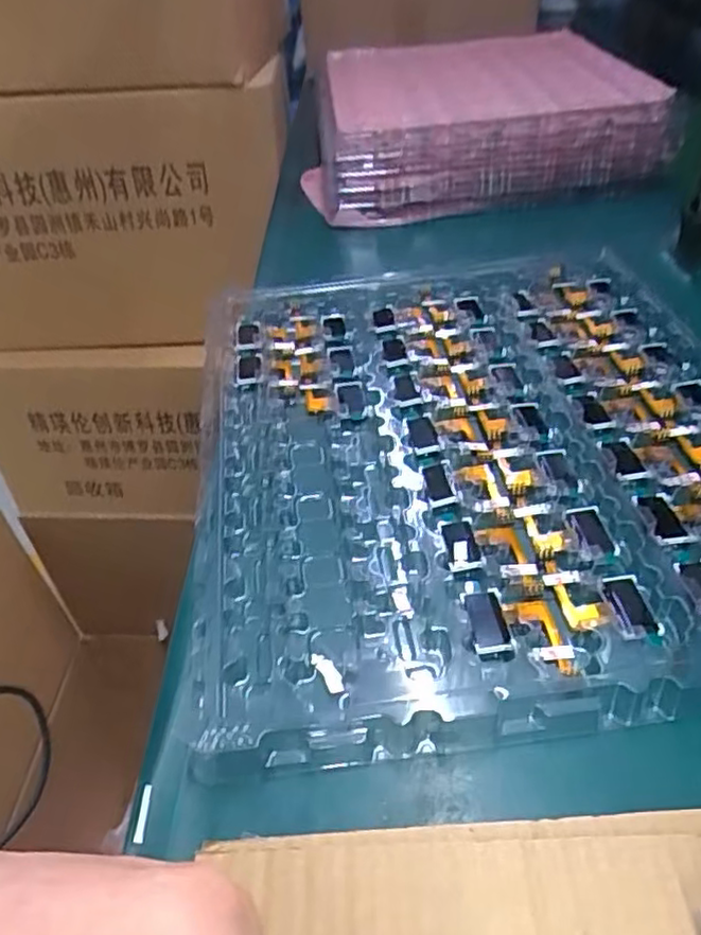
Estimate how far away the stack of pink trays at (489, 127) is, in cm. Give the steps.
Endpoints: (301, 178), (677, 142)
True span ≈ 38.6 cm
Span in pixels = √((677 − 301)² + (178 − 142)²) = 378 px
Focal length ≈ 700 px
Depth = focal length × true span / span in pixels = 700 × 38.6 / 378 = 71.5 cm
